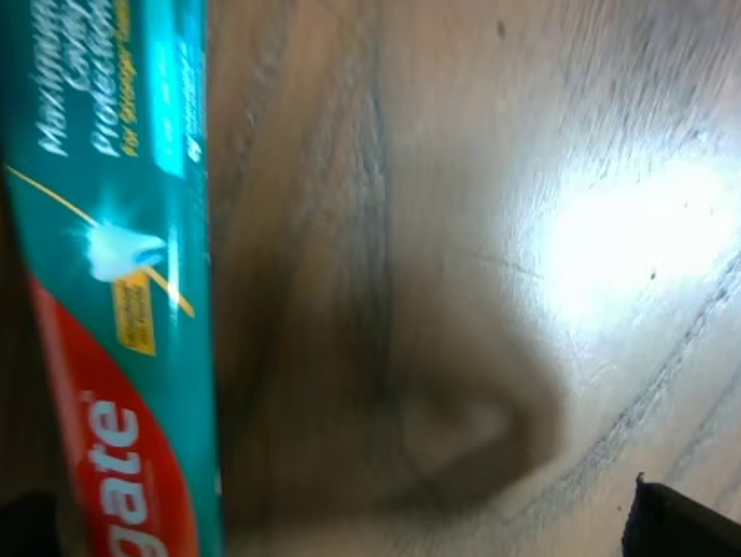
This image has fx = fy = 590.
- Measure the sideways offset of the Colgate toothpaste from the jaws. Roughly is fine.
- The horizontal offset in the image from the tool tip to the Colgate toothpaste is 29 mm to the left.
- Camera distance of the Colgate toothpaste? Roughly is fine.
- In this image, the depth of the Colgate toothpaste is roughly 73 mm.
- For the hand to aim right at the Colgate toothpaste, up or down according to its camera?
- In the wrist camera image, pointing straight at the Colgate toothpaste requires the gripper to move up.
